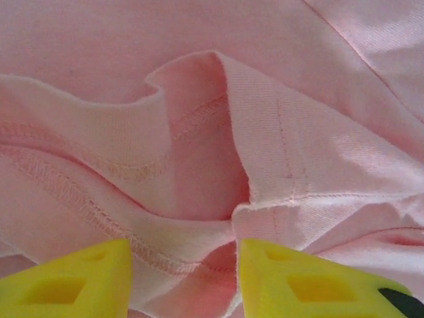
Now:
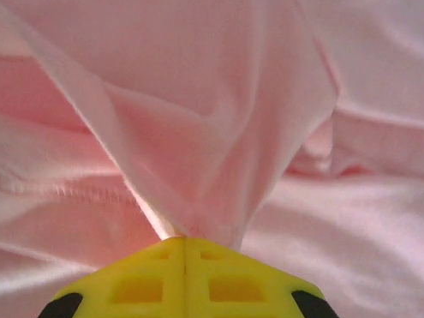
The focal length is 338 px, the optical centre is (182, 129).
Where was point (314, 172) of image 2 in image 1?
[423, 241]
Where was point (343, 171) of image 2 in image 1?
out of view
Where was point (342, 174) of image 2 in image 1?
out of view
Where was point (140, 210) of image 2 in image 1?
hidden
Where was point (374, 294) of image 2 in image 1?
out of view
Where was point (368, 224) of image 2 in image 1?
out of view
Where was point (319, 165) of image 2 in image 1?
out of view
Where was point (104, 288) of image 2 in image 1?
on the gripper
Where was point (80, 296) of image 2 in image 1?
on the gripper
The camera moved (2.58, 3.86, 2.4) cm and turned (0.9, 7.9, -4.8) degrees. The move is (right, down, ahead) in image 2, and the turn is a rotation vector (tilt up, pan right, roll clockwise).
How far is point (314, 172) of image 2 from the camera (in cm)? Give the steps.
In image 1: (423, 241)
Lens distortion: small
With the camera's turn undone = (423, 241) rotated by (-0.9, -7.9, 4.8) degrees = (350, 254)
Parallax in y = 254 - 172 = 82 px
Pixels from centre = 254 - 129 = 125 px
Depth = (focal length * move down - pixels from centre * move ahead) / parallax = (338 * 3.86 - 125 * 2.4) / 82 = (1304.68 - 300) / 82 = 1004.68 / 82 = 12.3 cm
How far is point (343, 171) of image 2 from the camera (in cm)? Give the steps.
In image 1: out of view, so can't triangulate
Estimated depth ≈ 12.8 cm
